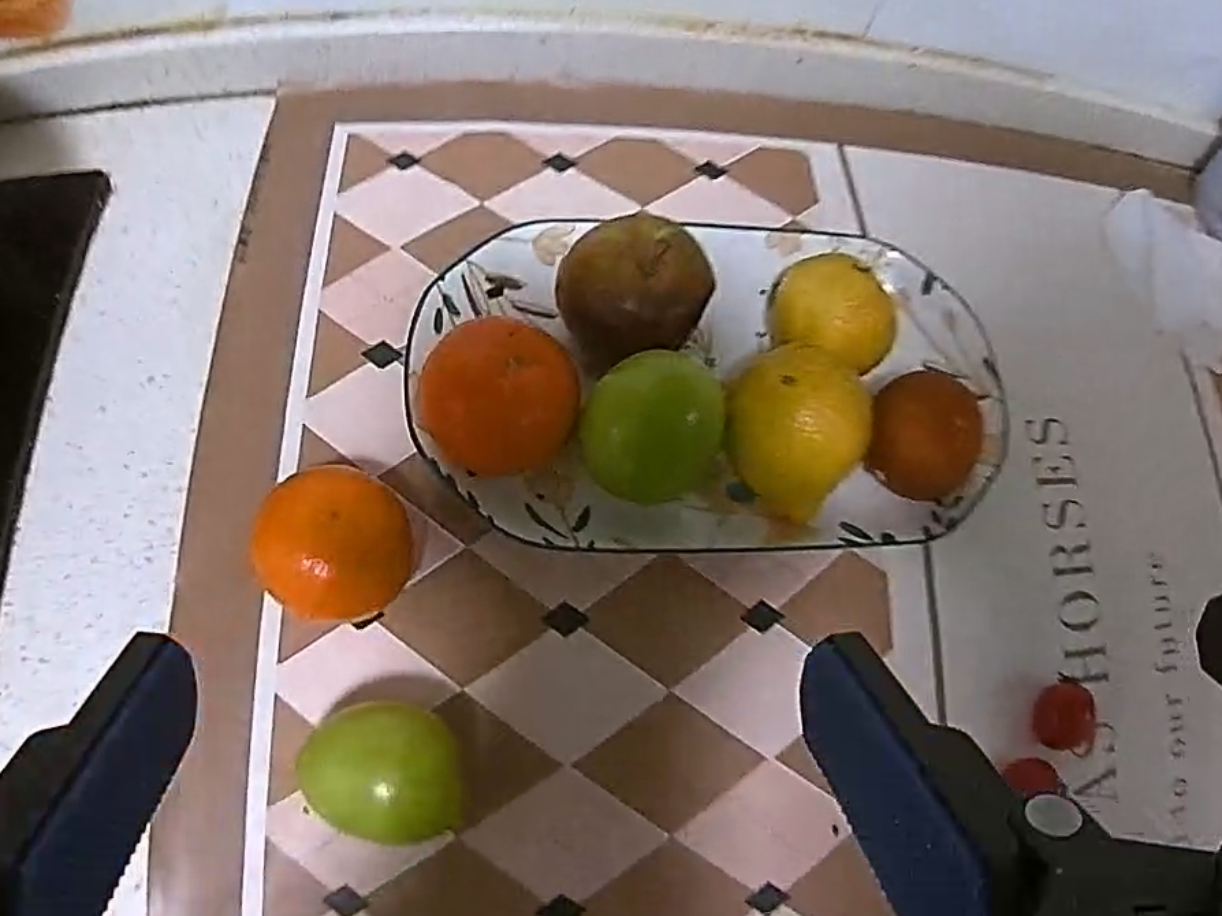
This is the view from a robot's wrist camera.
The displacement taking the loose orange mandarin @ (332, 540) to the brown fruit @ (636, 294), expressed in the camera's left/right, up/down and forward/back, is 0.115m right, 0.093m up and 0.030m forward.
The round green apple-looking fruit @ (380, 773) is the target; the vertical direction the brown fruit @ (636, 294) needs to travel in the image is down.
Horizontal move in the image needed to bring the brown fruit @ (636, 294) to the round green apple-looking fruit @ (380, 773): left.
